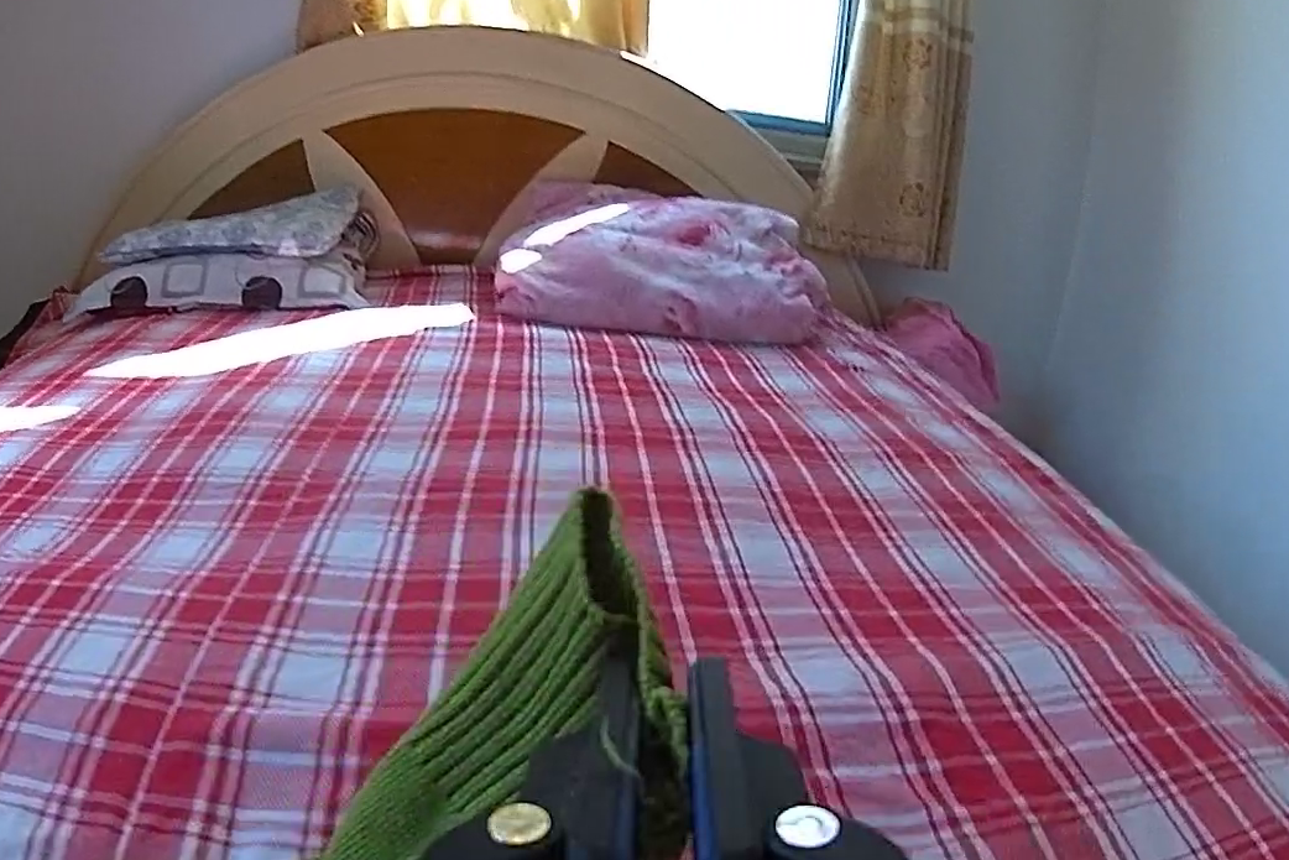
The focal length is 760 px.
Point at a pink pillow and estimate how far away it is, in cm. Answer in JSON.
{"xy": [627, 262], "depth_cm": 123.8}
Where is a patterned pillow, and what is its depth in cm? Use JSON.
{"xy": [298, 229], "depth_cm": 119.7}
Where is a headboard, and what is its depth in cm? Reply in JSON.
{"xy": [449, 116], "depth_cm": 141.4}
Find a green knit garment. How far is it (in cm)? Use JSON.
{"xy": [525, 687], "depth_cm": 12.2}
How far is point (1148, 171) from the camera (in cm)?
150.4
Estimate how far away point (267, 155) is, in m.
1.375
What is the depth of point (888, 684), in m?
0.473
